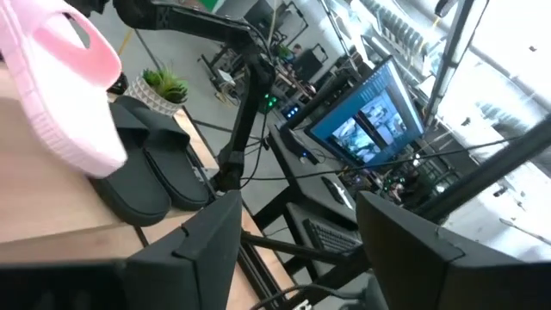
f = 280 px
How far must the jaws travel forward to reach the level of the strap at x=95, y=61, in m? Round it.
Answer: 0.22 m
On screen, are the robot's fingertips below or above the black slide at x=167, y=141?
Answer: below
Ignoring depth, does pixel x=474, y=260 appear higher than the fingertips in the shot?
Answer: no
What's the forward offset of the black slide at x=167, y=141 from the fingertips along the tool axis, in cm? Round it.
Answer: 36 cm
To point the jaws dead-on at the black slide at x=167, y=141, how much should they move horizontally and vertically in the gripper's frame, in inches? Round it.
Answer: left 8 in / down 3 in
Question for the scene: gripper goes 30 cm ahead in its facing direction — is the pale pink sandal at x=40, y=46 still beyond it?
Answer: no
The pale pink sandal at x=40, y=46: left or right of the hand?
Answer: left
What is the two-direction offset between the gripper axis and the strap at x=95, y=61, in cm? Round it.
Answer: left 21 cm / up 5 cm
